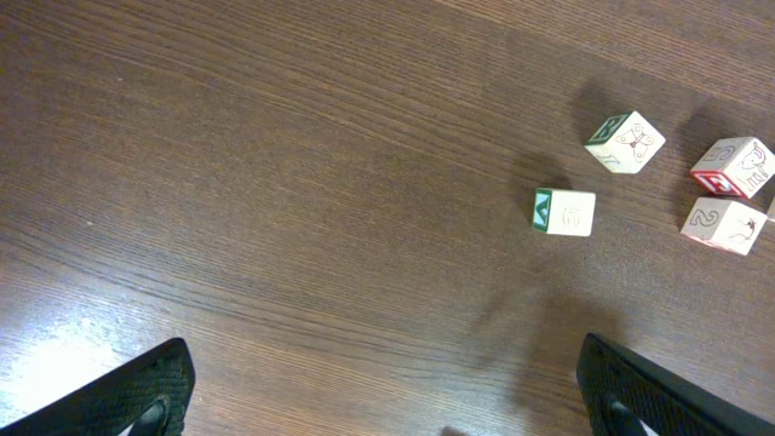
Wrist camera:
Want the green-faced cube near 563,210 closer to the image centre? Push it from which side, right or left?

right

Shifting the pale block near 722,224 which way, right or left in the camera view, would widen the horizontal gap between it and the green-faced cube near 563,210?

right

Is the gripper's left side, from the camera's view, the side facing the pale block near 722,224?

no

